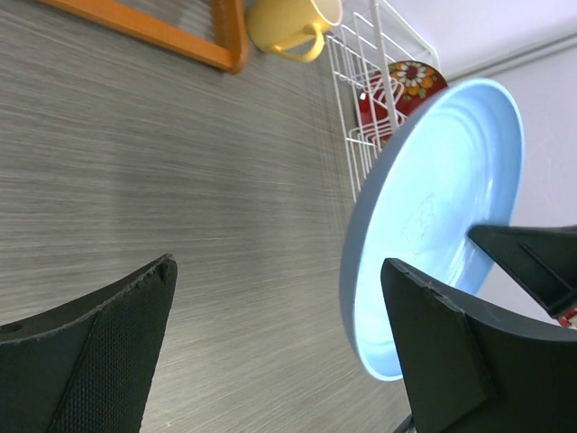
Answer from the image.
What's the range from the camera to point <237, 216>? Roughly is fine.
approx. 0.39 m
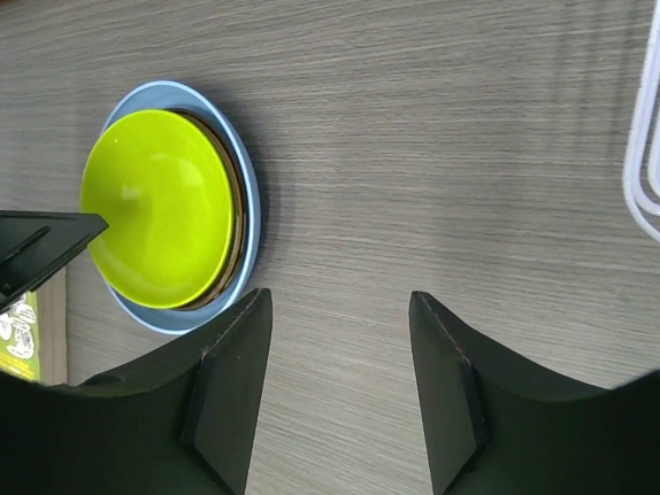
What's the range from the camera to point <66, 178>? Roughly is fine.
approx. 0.48 m
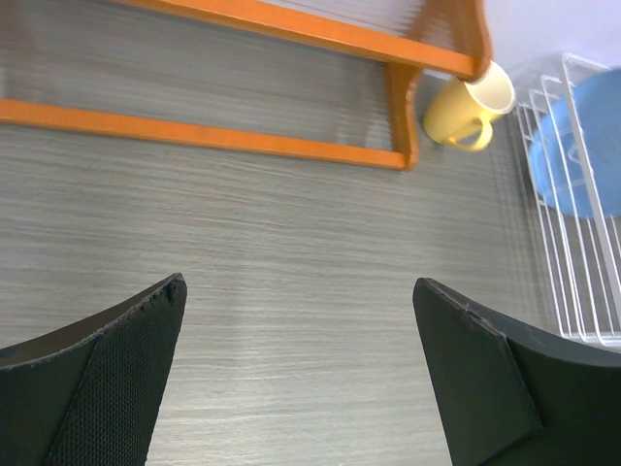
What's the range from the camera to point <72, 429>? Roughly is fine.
approx. 0.08 m
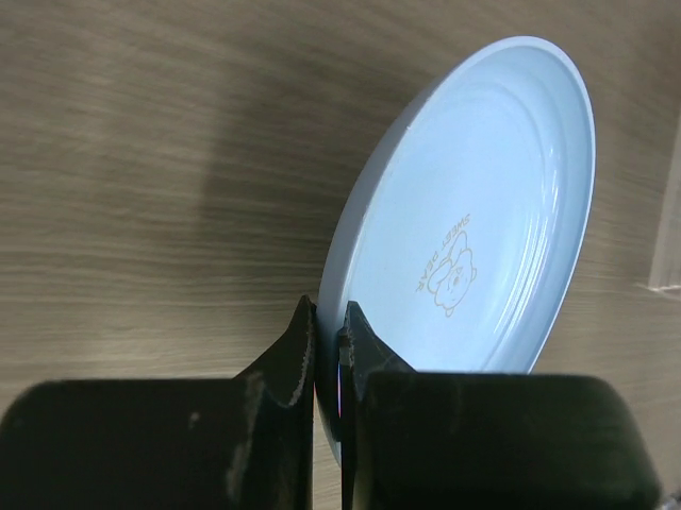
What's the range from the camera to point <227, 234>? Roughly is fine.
approx. 0.20 m
